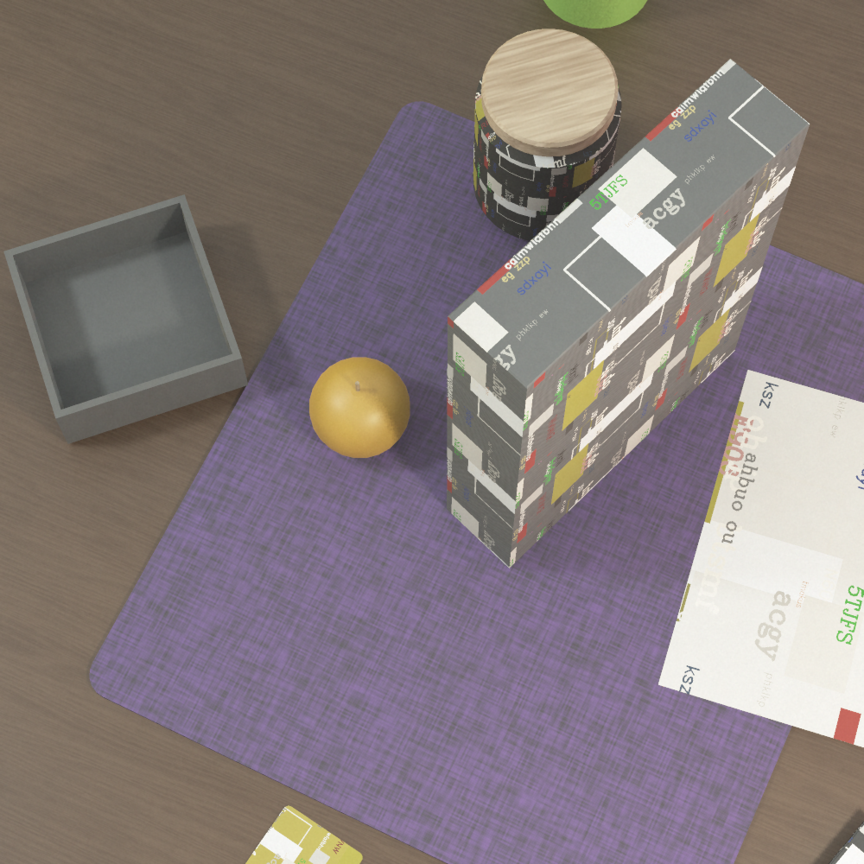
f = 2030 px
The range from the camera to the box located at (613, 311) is 1.0 meters.
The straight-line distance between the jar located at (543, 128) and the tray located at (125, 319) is 0.3 meters.
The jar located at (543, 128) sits 1.2 meters from the camera.
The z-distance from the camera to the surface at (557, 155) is 1.2 meters.
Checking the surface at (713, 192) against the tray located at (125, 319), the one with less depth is the surface at (713, 192).
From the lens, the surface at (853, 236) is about 1.3 meters away.
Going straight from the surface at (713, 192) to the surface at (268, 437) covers 0.4 meters.
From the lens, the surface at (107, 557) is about 1.2 meters away.
